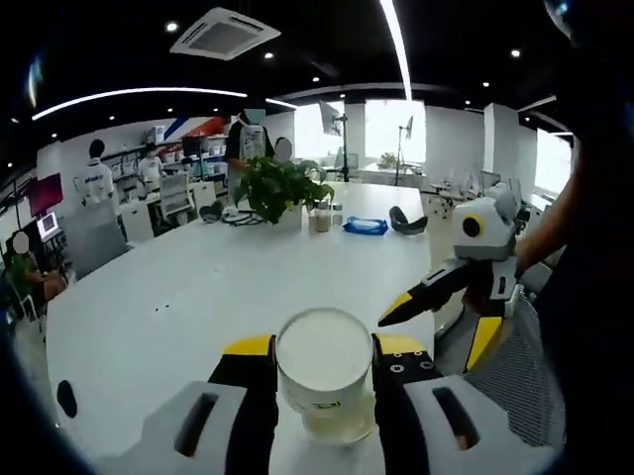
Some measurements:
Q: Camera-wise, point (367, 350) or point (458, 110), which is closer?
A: point (367, 350)
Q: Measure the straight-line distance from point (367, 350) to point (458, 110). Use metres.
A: 6.084
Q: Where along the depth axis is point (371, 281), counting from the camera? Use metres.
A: 0.535
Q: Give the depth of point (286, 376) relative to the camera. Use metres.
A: 0.087
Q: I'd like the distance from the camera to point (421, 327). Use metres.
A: 0.371
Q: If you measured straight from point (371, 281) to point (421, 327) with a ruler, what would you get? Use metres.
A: 0.193
